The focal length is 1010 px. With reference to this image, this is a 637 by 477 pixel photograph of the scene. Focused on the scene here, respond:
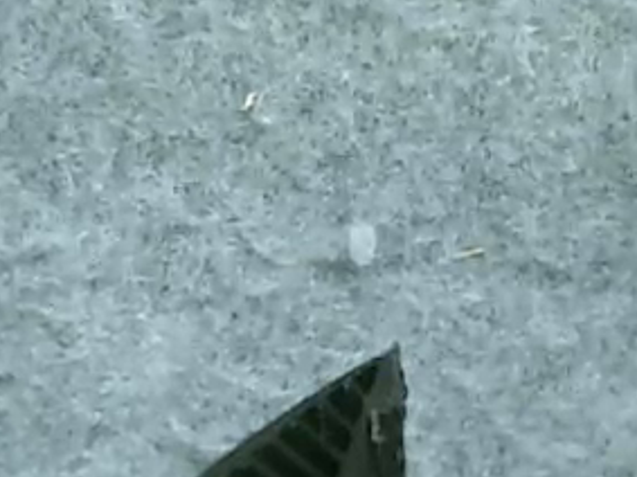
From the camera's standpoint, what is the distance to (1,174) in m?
0.16

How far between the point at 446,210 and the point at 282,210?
0.077 ft

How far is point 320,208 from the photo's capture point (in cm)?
14.6

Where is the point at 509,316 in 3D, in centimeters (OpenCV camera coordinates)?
(2.7, 1.1, 14.0)

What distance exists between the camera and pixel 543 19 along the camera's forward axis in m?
0.14

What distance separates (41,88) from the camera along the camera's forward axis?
0.15 metres

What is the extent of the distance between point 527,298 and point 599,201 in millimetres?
17

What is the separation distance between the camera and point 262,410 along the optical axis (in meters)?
0.15

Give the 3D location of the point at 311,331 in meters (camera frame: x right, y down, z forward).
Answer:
(-0.001, 0.013, 0.146)

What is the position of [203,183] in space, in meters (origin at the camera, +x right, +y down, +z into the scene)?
(-0.016, -0.008, 0.150)

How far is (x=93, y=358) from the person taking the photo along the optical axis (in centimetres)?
15.4

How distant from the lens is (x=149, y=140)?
151 mm

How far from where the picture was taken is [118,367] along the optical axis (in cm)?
15.3

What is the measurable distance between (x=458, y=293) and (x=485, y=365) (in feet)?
0.04

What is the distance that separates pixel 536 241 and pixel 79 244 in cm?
6.6

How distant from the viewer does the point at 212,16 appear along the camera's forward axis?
14.9 cm

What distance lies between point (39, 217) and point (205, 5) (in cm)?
3.9

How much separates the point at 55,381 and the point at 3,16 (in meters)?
0.05
